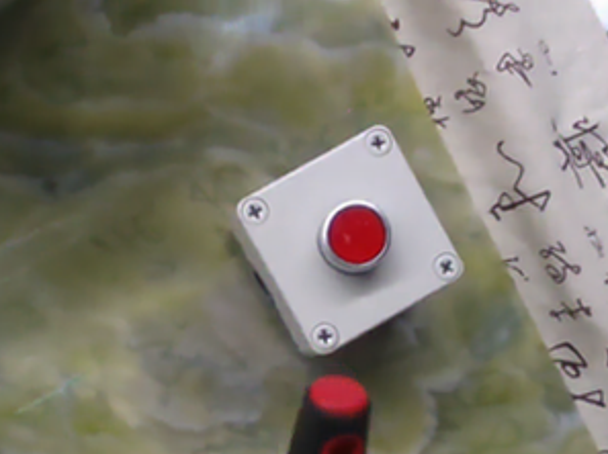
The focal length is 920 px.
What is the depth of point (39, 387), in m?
0.455
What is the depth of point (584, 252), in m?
0.461
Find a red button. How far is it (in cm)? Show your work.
Position in the image: (357, 225)
Endpoints: (357, 205), (357, 268)
Apparent size = 268 − 205 = 63 px
Actual size ≈ 2.5 cm
Depth = focal length × actual size ÷ apparent size = 920 × 2.5 ÷ 63 = 36.5 cm
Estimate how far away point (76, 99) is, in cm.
45.5
